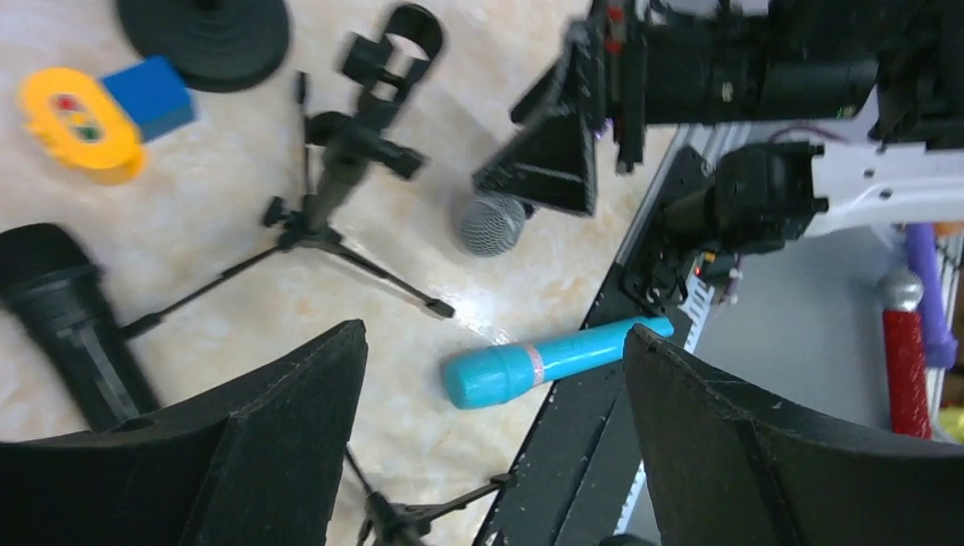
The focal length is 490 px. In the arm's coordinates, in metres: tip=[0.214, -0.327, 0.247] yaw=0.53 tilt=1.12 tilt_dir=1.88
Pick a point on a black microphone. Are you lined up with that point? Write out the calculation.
Black microphone: at (51, 295)
Where the gripper would land if it went straight down: (353, 359)
Error right in the image ≈ -0.165 m
Error up in the image ≈ 0.027 m
Image right, in the arm's axes = (cos(yaw), sin(yaw)) = (cos(0.53), sin(0.53)) = (0.863, 0.506)
Image up, in the arm's axes = (-sin(yaw), cos(yaw)) = (-0.506, 0.863)
Move = error right · image right + error up · image up = -0.165 · (0.863, 0.506) + 0.027 · (-0.506, 0.863) = (-0.156, -0.060) m
Target = tip + move = (0.214, -0.327) + (-0.156, -0.060) = (0.058, -0.387) m
Length of the move = √((-0.156)² + (-0.060)²) = 0.167 m
Lined up (within 0.02 m)? 0.167 ≥ 0.02, so no
